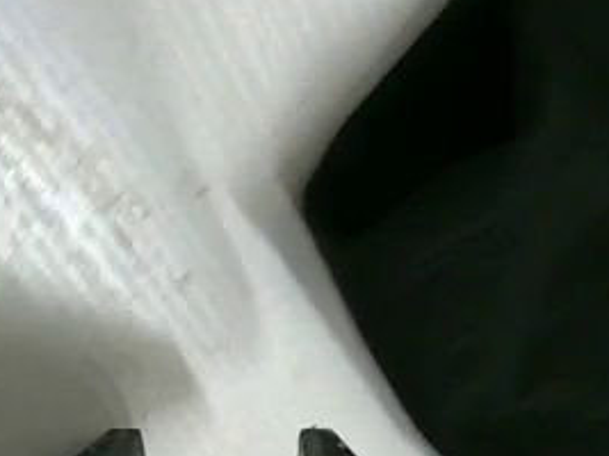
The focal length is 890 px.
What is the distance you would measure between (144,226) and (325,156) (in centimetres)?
3.9

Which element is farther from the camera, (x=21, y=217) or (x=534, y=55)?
(x=534, y=55)

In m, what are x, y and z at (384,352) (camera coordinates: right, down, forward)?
(0.016, 0.026, 0.184)

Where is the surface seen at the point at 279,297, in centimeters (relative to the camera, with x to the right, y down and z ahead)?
(-0.5, 1.3, 16.5)

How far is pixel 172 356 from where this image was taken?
151 mm

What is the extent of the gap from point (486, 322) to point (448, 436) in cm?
2.8

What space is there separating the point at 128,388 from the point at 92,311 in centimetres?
1.6

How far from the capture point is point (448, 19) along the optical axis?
0.579ft

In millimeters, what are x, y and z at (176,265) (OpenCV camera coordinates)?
(-21, 6, 148)

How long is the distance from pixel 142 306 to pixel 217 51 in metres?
0.04

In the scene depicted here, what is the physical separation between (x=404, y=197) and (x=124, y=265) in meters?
0.06

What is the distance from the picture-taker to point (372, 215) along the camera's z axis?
0.17 metres

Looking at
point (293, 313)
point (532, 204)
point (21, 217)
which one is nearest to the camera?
point (21, 217)

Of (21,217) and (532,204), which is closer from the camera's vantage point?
(21,217)

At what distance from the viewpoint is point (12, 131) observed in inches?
4.87

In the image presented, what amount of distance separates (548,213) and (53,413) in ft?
0.40

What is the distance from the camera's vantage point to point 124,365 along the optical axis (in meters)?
0.14

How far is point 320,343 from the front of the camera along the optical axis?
17.6cm

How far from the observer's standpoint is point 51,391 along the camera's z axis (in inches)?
5.37

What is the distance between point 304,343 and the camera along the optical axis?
173 mm

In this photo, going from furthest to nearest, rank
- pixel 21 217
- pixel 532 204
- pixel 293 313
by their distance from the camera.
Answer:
pixel 532 204, pixel 293 313, pixel 21 217

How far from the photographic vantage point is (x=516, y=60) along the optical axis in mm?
185

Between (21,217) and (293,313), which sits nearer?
(21,217)
